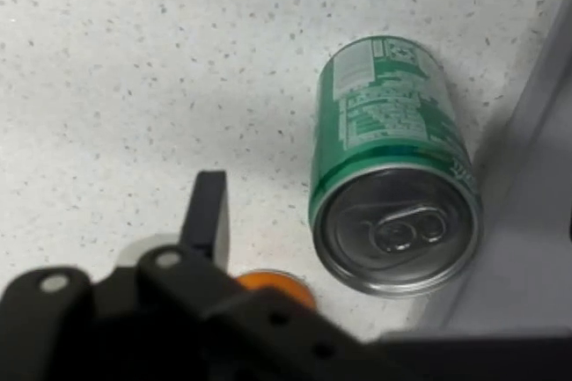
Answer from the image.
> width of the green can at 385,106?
5.2 cm
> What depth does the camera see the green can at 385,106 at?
22.1 cm
